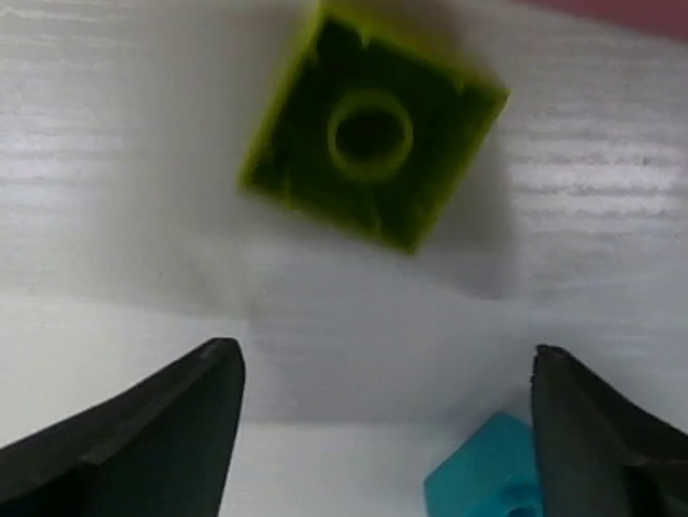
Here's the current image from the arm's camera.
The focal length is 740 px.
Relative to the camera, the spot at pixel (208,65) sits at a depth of 5.1 inches.
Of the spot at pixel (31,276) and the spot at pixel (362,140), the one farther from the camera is the spot at pixel (31,276).
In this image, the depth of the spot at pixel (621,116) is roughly 5.3 inches.
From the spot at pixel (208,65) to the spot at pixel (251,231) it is 1.3 inches.
